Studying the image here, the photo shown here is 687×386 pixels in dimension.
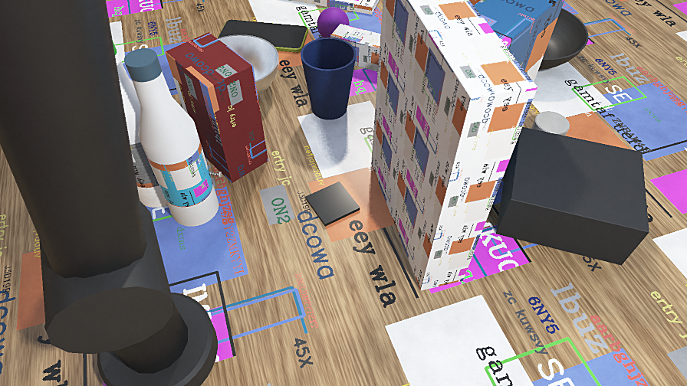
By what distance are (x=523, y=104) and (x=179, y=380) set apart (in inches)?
15.40

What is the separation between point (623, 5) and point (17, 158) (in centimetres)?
106.5

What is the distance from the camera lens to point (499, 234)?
62.1 centimetres

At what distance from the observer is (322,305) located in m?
0.558

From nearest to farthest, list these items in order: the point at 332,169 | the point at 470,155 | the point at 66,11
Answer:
the point at 66,11
the point at 470,155
the point at 332,169

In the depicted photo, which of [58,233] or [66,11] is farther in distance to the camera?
[58,233]

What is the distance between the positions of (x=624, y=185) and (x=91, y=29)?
1.875 feet

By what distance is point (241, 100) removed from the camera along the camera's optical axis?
1.948 feet

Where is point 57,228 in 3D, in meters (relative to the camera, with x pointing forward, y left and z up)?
(0.303, 0.174, -0.022)

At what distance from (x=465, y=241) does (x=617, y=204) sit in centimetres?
19.8

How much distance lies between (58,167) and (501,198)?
53.4 centimetres

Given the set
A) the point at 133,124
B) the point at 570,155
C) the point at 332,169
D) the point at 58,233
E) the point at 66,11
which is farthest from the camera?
the point at 332,169

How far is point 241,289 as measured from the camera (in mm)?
571

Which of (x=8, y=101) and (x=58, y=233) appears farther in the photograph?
(x=58, y=233)

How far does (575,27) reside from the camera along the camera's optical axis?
0.846 meters

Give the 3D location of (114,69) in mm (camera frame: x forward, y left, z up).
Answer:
(266, 122, 66)

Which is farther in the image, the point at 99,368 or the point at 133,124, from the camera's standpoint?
the point at 133,124

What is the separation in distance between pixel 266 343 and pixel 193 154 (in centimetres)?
22.1

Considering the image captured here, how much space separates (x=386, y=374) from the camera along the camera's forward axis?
1.673 ft

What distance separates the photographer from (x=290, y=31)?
88.9 centimetres

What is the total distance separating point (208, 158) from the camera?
0.693 m

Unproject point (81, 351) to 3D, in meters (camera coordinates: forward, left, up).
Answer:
(0.374, 0.197, -0.120)

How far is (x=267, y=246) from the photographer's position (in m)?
0.608
